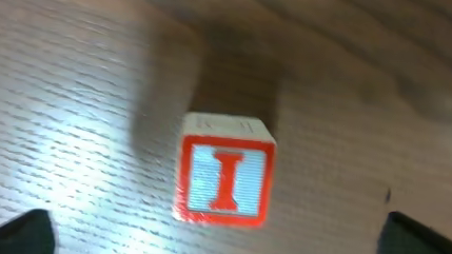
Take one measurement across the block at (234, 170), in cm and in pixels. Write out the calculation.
Real span ≈ 2.9 cm
Edge pixels: (178, 165), (271, 174)
Apparent span = √((271 - 178)² + (174 - 165)²) = 93 px
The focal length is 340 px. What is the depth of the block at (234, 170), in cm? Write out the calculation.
Distance = focal length · real span / apparent span = 340 · 2.9 / 93 = 10.6 cm
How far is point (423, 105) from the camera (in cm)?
13.6
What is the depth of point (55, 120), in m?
0.133
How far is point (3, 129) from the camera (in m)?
0.133
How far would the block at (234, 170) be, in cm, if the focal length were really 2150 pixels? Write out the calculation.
Distance = focal length · real span / apparent span = 2150 · 2.9 / 93 = 67.0 cm
